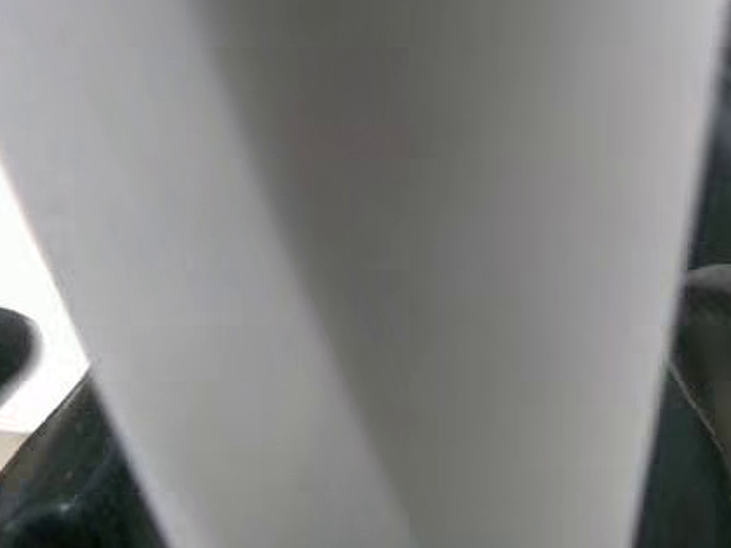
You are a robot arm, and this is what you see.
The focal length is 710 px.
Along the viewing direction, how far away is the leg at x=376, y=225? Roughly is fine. Seen from the camera, the leg at x=376, y=225 lies at a depth of 5 centimeters.
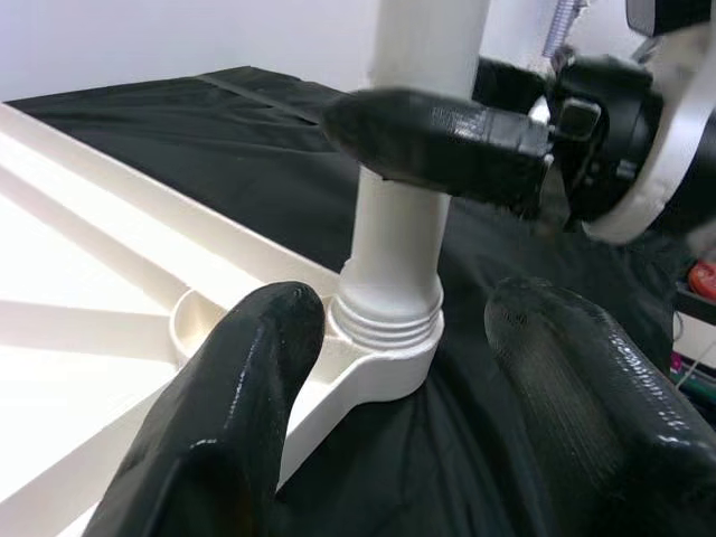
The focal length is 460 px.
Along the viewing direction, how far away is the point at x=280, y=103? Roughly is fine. Seen from the camera, the point at x=280, y=103 lies at a depth of 57 centimeters.
